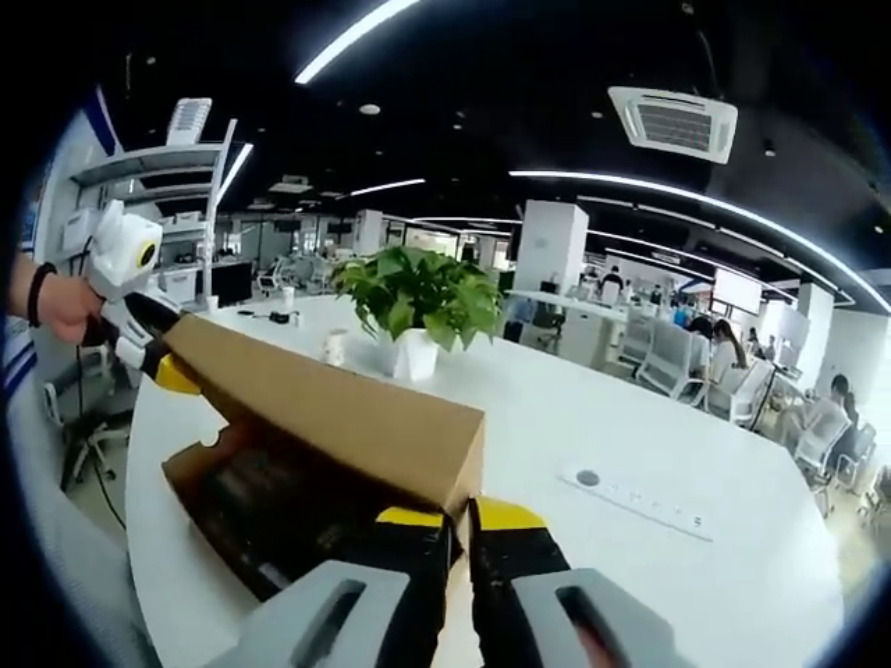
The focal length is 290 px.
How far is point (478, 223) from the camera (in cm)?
546.4
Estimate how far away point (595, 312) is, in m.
2.786
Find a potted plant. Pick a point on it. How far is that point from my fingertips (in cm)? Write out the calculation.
Where the fingertips would meet: pixel (484, 478), depth ≈ 12.8 cm
Potted plant: pixel (411, 313), depth ≈ 52.7 cm
Ahead = object depth − fingertip depth = 52.7 − 12.8 = 39.9 cm
Right of the fingertips ≈ -9.9 cm
Down from the fingertips ≈ -13.8 cm
Distance = √(ahead² + right² + down²) = √(39.9² + (-9.9)² + (-13.8)²) = 43.4 cm
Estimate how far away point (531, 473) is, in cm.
41.2
